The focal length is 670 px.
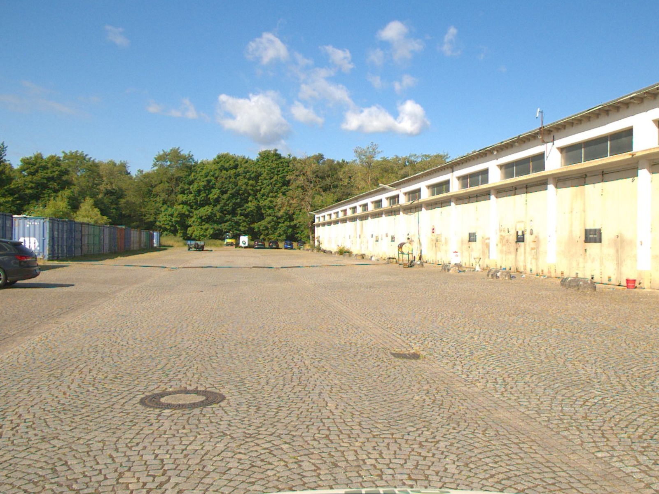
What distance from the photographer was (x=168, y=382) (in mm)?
7123

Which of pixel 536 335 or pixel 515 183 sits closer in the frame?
pixel 536 335

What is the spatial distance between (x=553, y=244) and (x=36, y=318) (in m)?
18.7

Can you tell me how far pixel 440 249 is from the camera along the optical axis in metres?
40.1

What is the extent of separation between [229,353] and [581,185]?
59.3ft

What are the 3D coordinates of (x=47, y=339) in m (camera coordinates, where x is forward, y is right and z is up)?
(11.01, -4.55, -1.42)

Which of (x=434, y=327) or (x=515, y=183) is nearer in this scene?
(x=434, y=327)

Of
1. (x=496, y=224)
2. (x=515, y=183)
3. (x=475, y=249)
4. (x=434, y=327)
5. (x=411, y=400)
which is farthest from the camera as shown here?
(x=475, y=249)

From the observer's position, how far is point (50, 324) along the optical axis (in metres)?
13.2

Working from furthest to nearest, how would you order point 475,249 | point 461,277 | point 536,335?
point 475,249, point 461,277, point 536,335

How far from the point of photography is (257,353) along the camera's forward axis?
910 centimetres

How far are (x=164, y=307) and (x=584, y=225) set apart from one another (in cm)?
1527

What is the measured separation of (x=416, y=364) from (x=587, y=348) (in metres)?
2.62

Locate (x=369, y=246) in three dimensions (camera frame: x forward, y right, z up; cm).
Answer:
(6103, 371, 2)

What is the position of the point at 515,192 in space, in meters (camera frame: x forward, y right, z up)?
(29.17, 8.26, 2.31)

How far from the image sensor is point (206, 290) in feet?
65.8

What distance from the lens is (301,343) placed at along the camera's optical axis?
10.0 m

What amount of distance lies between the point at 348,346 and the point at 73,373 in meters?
3.86

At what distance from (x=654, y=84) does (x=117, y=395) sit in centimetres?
1745

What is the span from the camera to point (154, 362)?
845 centimetres

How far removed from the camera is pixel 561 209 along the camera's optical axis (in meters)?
24.9

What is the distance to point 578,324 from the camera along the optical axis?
39.2 feet

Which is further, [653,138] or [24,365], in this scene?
[653,138]
